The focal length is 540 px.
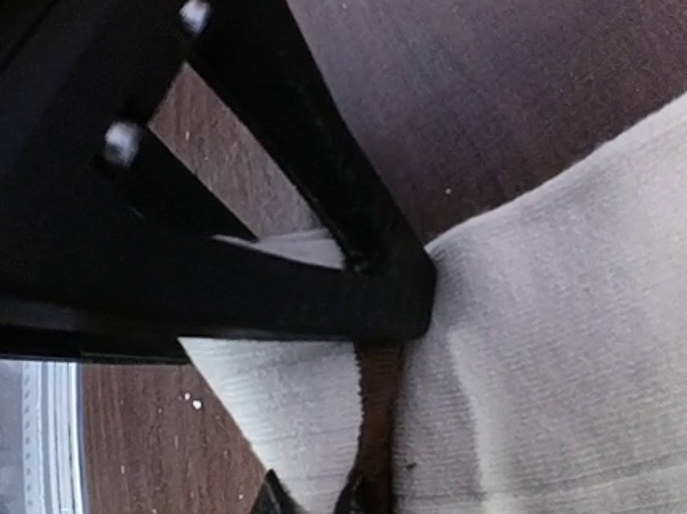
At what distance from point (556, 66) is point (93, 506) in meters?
0.252

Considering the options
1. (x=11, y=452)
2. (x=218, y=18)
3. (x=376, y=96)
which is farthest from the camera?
(x=11, y=452)

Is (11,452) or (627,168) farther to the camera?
(11,452)

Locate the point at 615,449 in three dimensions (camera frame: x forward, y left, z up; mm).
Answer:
(69, -40, -29)

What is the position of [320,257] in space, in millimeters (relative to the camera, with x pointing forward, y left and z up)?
(97, 4, 0)

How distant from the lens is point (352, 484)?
8.8 centimetres

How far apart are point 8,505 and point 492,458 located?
444mm

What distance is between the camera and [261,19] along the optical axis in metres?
0.068

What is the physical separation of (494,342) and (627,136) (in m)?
0.040

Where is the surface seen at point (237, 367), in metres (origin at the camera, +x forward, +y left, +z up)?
(0.091, 0.018, -0.019)

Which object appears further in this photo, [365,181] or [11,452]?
[11,452]

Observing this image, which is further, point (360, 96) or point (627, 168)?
point (360, 96)

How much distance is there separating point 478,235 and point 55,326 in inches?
2.81

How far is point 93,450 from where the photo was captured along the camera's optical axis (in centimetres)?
22.4

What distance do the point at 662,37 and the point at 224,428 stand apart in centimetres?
14.1

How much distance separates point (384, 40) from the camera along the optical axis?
0.123 meters

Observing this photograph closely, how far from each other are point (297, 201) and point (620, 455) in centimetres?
9.8

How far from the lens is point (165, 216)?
114 millimetres

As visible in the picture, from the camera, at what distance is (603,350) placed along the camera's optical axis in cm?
7.4

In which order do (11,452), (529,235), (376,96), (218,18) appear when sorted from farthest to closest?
1. (11,452)
2. (376,96)
3. (529,235)
4. (218,18)

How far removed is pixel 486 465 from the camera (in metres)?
0.085

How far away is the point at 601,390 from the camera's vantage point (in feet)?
0.239

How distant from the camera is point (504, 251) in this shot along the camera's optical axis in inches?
3.60
